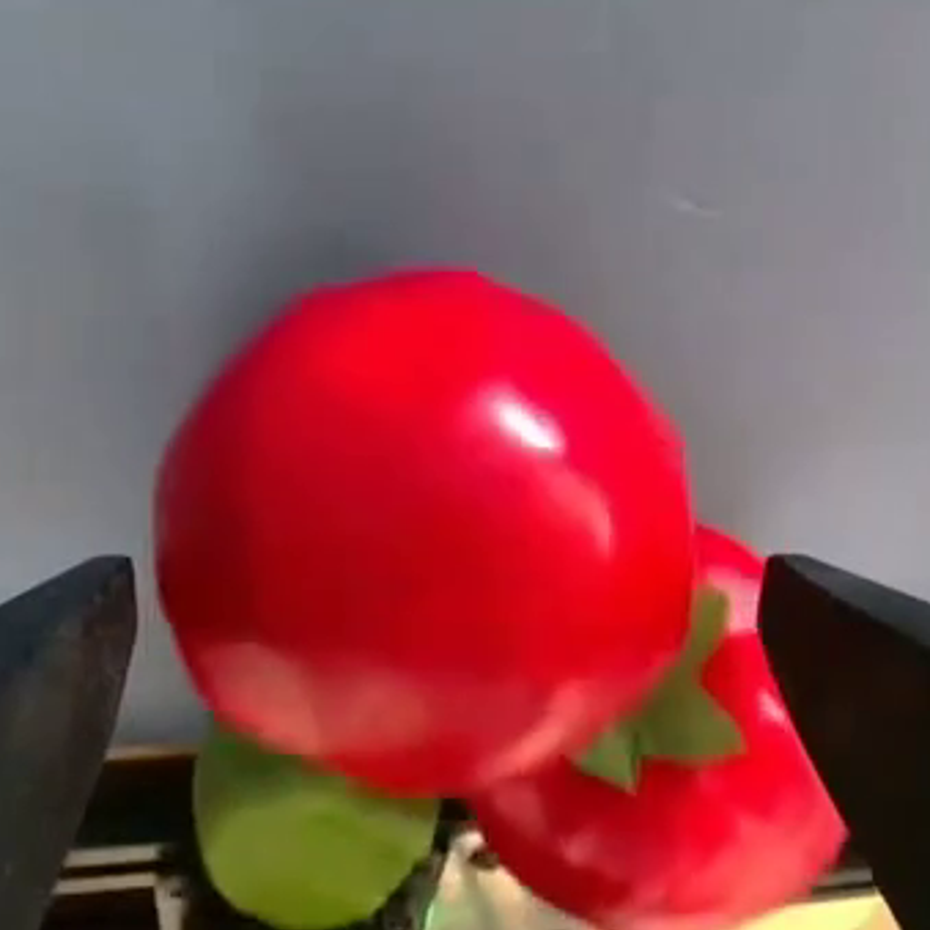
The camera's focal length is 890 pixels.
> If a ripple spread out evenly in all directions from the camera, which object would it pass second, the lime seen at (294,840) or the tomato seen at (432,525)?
The lime.
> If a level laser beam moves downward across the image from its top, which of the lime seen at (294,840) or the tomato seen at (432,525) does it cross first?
The tomato.
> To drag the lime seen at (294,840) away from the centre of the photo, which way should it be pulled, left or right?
Left.
